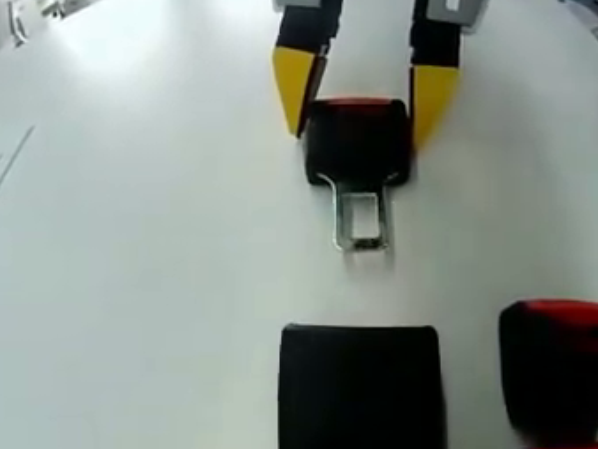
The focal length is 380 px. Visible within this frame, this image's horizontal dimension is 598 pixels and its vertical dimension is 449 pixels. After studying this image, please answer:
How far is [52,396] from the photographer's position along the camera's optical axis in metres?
0.137

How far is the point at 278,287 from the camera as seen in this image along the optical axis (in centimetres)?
15.2

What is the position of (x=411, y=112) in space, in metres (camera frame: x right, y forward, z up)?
(0.053, 0.176, 0.058)

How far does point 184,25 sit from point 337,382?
35.7 cm

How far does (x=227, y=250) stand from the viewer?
16.5 centimetres

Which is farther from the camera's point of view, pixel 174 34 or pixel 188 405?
pixel 174 34

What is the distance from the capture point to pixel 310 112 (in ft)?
0.610

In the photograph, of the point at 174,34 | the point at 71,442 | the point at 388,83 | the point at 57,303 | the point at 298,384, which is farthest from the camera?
the point at 174,34

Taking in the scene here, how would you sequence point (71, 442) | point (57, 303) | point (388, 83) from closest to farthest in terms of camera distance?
1. point (71, 442)
2. point (57, 303)
3. point (388, 83)

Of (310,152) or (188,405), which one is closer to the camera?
(188,405)

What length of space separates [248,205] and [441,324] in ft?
0.334

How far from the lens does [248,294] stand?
15.2 centimetres

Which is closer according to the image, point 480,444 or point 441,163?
point 480,444

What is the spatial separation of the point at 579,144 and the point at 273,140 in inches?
7.25

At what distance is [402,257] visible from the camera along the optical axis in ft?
0.499

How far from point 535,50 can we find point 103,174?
334 mm

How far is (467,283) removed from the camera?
142mm

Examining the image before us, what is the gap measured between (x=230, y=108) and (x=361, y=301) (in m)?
0.148

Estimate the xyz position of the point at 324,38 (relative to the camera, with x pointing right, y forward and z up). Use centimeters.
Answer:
(0.9, 16.9, 9.3)

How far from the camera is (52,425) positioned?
12.9 centimetres

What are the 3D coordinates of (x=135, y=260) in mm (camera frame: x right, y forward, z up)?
(-80, 171, -14)

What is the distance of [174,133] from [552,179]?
0.716ft

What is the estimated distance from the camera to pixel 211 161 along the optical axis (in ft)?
0.653
